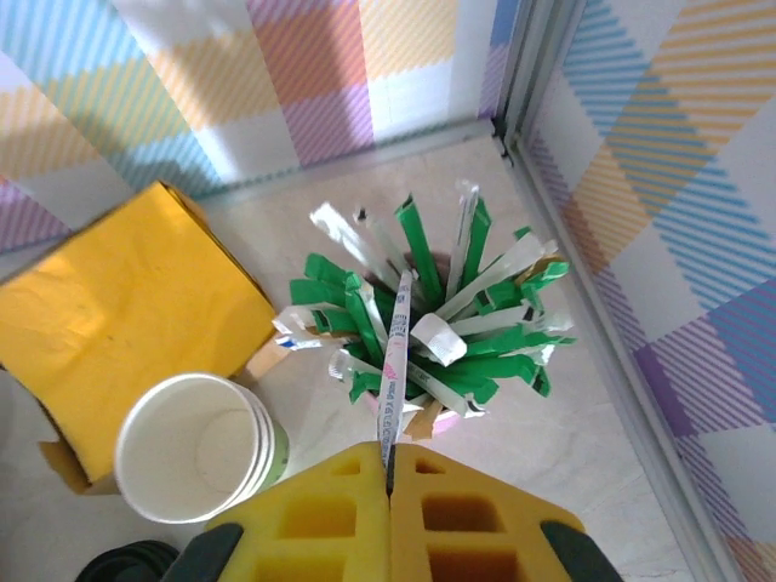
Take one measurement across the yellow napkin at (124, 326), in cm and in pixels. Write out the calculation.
Physical span: about 20.0 cm
Edge pixels: (35, 394), (223, 252)
Apparent span = sqrt((223 - 35)^2 + (394 - 252)^2) = 236 px
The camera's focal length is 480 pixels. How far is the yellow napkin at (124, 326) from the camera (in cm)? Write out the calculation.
Distance = focal length * physical span / apparent span = 480 * 20.0 / 236 = 40.7 cm
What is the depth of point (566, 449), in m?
0.412
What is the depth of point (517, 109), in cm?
53.3
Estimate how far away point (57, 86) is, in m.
0.375
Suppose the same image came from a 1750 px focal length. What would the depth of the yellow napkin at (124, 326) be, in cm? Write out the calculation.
Distance = focal length * physical span / apparent span = 1750 * 20.0 / 236 = 148.3 cm
